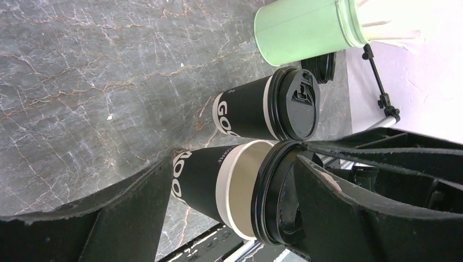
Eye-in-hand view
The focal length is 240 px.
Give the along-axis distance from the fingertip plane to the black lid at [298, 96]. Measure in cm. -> around 11.2 centimetres
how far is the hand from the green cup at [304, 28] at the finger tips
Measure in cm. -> around 27.2 centimetres
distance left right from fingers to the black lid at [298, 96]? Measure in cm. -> right 7.2 centimetres
